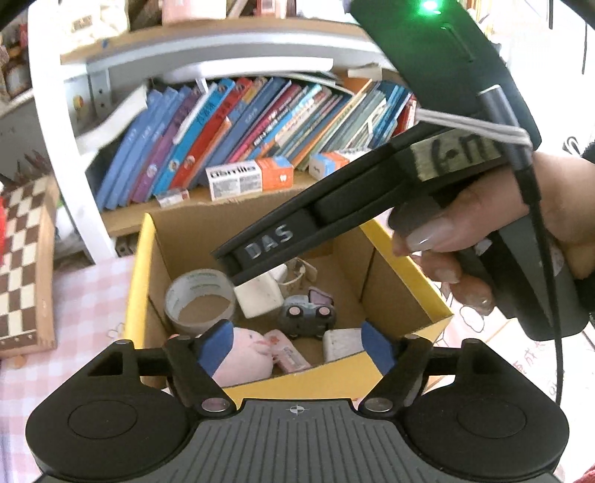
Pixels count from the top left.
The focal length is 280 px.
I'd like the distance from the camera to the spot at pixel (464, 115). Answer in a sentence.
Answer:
From the viewpoint of this photo, the spot at pixel (464, 115) is 0.061 meters away.
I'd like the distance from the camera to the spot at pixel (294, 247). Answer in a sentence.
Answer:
From the viewpoint of this photo, the spot at pixel (294, 247) is 0.101 meters away.
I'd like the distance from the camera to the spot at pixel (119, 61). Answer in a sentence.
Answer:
From the viewpoint of this photo, the spot at pixel (119, 61) is 0.298 meters away.
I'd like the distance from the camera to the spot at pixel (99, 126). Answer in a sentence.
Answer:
From the viewpoint of this photo, the spot at pixel (99, 126) is 0.288 meters away.
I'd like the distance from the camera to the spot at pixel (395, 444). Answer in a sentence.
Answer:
From the viewpoint of this photo, the spot at pixel (395, 444) is 0.046 meters away.
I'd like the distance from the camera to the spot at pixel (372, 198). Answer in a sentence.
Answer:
From the viewpoint of this photo, the spot at pixel (372, 198) is 0.087 meters away.
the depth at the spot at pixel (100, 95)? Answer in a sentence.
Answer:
The distance from the camera to the spot at pixel (100, 95) is 0.404 meters.
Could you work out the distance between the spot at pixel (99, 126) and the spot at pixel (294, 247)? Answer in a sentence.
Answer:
Between the spot at pixel (99, 126) and the spot at pixel (294, 247), the distance is 0.385 meters.
